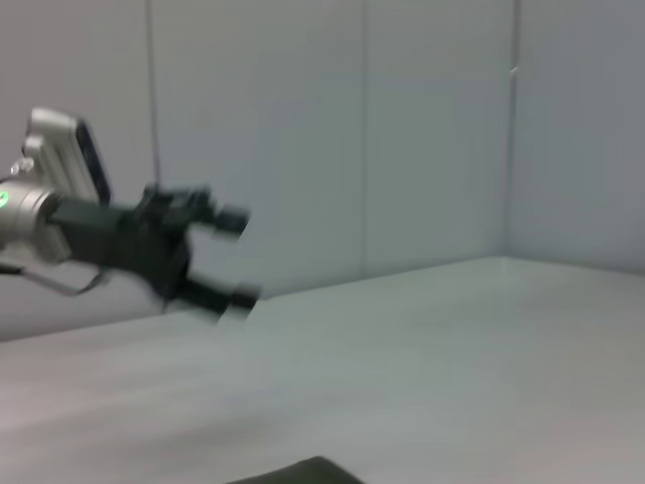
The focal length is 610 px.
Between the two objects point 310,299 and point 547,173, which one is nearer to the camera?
point 310,299

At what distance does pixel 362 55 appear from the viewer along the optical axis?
3.521 feet

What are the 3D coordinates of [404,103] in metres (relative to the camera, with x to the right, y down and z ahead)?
(0.142, -0.262, 1.140)

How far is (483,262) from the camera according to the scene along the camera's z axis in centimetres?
126.4

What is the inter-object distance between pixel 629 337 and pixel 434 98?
2.008 ft

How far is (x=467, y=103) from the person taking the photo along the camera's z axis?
1228 mm

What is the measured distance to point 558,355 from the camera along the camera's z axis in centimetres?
67.4

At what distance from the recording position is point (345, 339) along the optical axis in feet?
2.479

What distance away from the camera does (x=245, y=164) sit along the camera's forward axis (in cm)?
97.4

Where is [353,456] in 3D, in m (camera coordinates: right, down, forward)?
(0.018, 0.157, 0.454)

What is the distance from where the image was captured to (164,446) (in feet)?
1.592

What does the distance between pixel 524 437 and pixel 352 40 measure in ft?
2.533

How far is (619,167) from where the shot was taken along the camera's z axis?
3.660 ft

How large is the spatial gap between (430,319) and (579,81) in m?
0.621

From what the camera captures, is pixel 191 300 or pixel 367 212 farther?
pixel 367 212

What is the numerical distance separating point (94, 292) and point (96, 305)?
17mm

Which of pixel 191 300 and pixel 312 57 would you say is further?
pixel 312 57

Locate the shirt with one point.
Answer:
[303, 472]
